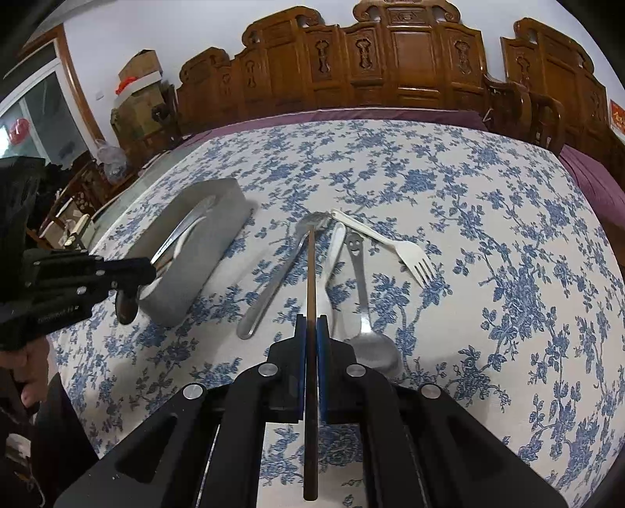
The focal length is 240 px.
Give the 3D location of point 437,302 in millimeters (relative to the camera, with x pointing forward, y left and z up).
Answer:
(185, -109, -33)

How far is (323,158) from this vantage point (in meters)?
0.40

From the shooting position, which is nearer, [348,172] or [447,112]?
[348,172]

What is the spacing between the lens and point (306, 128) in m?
0.55

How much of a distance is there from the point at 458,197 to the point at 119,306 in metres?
0.40

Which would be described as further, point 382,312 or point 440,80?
point 440,80

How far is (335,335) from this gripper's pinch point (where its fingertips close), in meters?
0.07

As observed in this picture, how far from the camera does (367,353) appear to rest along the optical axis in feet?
0.53

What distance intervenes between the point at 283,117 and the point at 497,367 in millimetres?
1329

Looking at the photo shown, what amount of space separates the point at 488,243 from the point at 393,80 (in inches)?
42.33

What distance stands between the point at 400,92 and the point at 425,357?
1.18m

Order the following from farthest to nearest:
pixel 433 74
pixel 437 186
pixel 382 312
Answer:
pixel 433 74 > pixel 437 186 > pixel 382 312

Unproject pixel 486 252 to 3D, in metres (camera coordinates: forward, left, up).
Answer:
(0.201, -0.182, 0.012)

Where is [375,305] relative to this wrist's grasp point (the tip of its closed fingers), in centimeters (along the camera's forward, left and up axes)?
(6.9, -5.3, 0.1)

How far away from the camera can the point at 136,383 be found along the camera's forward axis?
0.19 metres

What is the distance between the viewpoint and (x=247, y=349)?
197mm

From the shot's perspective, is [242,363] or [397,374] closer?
[397,374]

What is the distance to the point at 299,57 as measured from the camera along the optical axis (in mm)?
947

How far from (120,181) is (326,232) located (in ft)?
6.38

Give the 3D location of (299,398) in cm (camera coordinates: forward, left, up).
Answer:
(7.0, 0.4, -4.4)

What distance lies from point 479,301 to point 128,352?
1.256ft

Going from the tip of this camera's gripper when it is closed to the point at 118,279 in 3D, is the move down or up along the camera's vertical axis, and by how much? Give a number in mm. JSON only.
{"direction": "up", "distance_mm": 25}

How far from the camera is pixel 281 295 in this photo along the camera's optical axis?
22.9 cm

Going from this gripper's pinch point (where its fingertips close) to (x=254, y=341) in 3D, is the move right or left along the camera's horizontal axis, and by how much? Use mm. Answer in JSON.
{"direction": "left", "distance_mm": 51}

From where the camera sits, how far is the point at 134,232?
0.42 metres

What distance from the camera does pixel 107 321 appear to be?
0.26m

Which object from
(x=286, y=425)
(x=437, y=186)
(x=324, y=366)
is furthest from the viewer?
(x=437, y=186)
